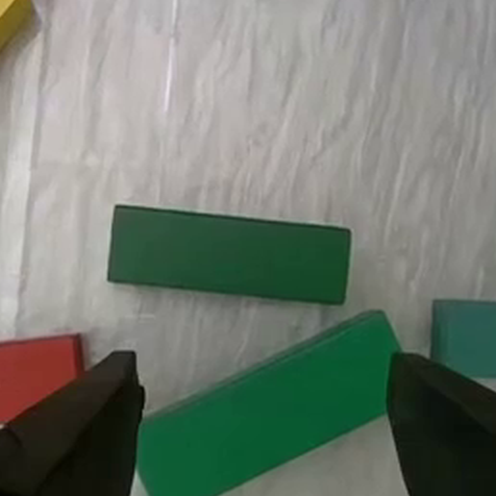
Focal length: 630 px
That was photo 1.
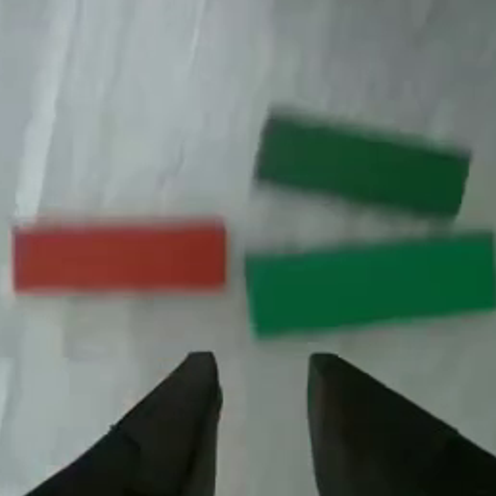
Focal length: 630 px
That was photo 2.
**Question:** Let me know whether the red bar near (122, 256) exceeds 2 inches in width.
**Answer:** No.

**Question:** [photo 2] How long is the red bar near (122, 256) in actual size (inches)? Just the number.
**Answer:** 3.1

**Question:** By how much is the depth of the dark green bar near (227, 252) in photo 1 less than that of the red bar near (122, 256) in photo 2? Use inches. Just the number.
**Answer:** 1.2

